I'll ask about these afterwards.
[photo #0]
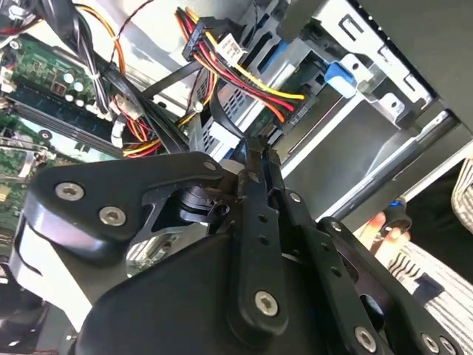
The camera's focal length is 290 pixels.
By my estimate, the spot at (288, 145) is 0.172 m from the camera.
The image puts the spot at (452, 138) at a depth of 0.160 m.
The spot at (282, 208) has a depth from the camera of 0.118 m.
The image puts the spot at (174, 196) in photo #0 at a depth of 0.104 m.
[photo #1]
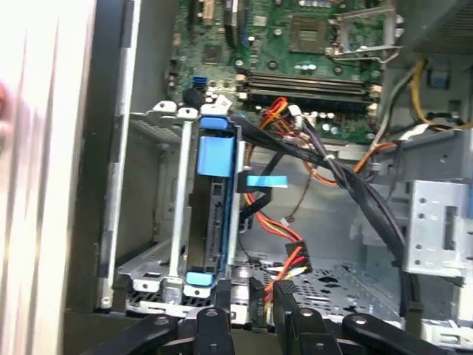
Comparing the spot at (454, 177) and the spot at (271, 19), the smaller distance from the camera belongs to the spot at (454, 177).
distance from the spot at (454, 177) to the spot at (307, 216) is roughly 0.172 m
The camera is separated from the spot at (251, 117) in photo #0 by 0.164 m.
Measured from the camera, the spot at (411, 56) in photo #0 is 0.127 m away.
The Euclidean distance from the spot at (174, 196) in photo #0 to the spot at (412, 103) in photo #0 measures 0.134 m.
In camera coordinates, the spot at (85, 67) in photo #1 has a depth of 0.371 m.
